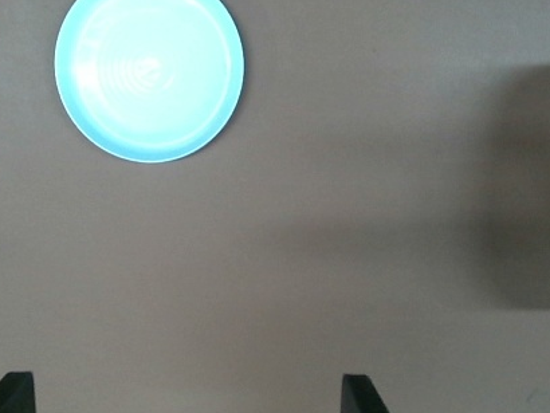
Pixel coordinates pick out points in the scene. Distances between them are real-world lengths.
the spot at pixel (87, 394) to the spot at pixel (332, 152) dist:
38.7 cm
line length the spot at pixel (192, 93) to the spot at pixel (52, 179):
17.3 cm
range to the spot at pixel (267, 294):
56.8 cm
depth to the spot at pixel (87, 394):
57.8 cm
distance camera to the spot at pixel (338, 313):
57.8 cm
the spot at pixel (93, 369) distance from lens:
57.2 cm
